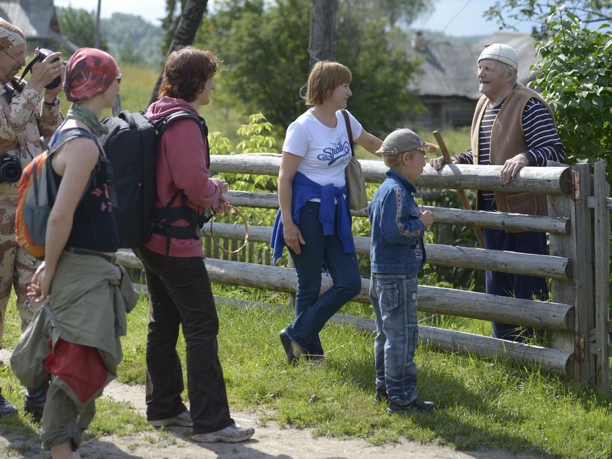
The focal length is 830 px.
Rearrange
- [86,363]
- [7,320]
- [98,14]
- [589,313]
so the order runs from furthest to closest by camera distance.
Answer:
[98,14]
[7,320]
[589,313]
[86,363]

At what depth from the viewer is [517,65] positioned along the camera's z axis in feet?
18.4

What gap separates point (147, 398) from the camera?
14.7ft

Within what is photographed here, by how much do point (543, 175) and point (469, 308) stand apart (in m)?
1.03

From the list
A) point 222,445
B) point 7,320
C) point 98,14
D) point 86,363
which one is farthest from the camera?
point 98,14

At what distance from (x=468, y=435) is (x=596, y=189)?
5.29ft

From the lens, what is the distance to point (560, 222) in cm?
498

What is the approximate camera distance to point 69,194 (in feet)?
10.7

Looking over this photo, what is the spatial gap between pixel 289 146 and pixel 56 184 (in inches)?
72.2

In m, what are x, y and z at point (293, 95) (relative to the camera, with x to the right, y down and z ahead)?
(-0.45, -4.99, 30.88)

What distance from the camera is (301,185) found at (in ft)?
16.5

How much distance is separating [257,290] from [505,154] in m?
2.77

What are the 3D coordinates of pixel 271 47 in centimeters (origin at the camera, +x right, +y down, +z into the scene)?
(-132, -694, 3170)

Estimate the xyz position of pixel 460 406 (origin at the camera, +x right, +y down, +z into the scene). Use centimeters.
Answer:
(88, 101, 472)

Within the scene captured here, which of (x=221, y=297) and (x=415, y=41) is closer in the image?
(x=221, y=297)

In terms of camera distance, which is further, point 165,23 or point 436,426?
point 165,23

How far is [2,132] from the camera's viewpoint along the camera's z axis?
4.14 m

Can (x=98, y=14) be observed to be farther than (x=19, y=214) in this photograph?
Yes

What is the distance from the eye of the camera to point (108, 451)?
4068 millimetres

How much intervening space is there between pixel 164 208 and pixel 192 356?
2.50ft

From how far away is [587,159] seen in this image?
5.74 m

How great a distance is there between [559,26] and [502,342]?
2.37m

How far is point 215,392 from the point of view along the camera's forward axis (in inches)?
165
